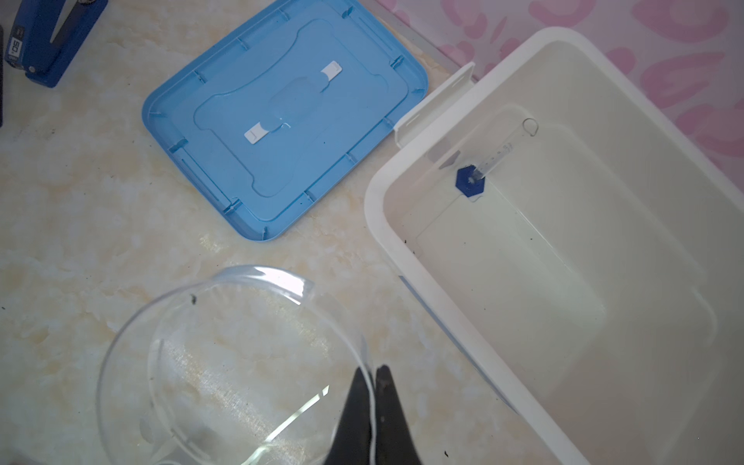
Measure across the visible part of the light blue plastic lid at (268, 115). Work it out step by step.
Physical size ≈ 34.0 cm
Edges: (193, 184), (375, 19)
Apparent size = sqrt((375 - 193)^2 + (184 - 19)^2) = 246 px
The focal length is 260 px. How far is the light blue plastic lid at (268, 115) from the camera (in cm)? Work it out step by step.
Depth = focal length * physical size / apparent size = 260 * 34.0 / 246 = 35.9 cm
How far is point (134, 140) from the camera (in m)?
0.342
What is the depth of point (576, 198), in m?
0.286
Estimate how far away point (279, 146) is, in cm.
35.1
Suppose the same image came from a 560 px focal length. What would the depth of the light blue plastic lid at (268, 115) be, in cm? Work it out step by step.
Depth = focal length * physical size / apparent size = 560 * 34.0 / 246 = 77.4 cm
